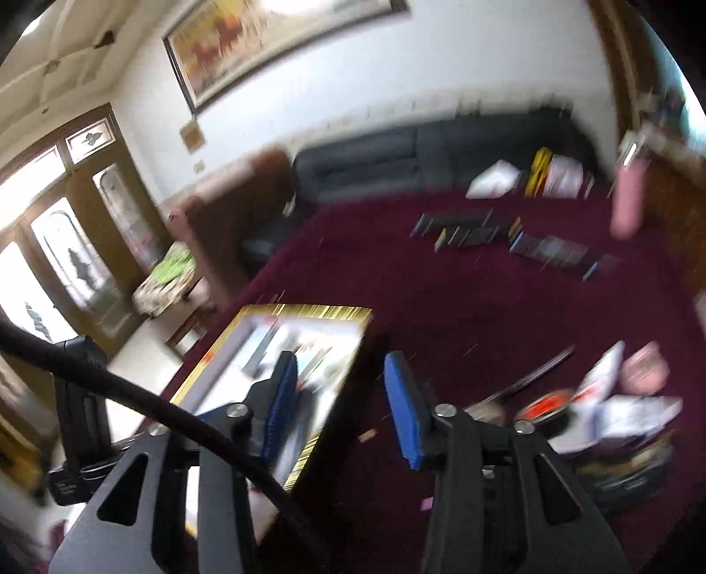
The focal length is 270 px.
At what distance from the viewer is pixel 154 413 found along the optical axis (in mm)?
44

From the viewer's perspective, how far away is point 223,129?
1.77 meters

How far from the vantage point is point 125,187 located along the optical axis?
7.197 ft

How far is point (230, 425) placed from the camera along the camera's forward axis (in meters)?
0.07

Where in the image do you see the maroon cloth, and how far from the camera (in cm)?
(463, 318), 32.0 cm

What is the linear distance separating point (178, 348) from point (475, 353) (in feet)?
4.26

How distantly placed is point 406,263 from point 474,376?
24.0 centimetres

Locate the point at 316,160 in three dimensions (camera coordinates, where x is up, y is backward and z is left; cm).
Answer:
(77.9, -150.9, 14.3)

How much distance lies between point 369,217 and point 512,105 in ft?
4.25

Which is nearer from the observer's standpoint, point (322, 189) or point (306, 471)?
point (306, 471)

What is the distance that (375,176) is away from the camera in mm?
1406

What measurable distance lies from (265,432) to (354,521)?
0.649 ft

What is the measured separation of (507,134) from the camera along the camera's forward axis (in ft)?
3.29

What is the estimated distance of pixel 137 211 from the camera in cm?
238.5

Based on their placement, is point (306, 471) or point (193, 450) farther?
point (306, 471)

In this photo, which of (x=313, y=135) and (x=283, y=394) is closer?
(x=283, y=394)

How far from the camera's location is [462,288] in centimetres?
36.0

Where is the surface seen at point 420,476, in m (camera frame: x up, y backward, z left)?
(-0.167, -0.196, -0.073)
